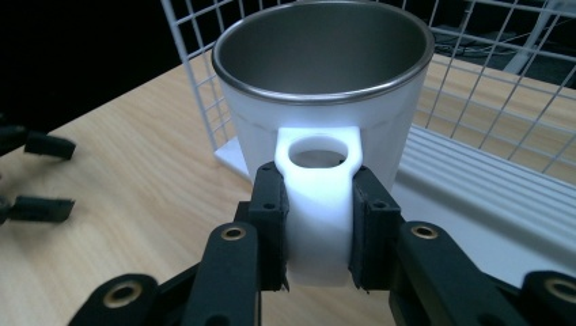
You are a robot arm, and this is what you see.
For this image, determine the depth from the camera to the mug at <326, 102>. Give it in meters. 0.086 meters.
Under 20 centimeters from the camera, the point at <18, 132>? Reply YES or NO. NO.
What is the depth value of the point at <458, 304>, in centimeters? 4.7 centimeters.
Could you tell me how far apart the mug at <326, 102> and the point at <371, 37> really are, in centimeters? 8.1 centimeters.
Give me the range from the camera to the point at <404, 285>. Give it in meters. 0.069 meters.
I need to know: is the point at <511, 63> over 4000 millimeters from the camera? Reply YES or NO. NO.
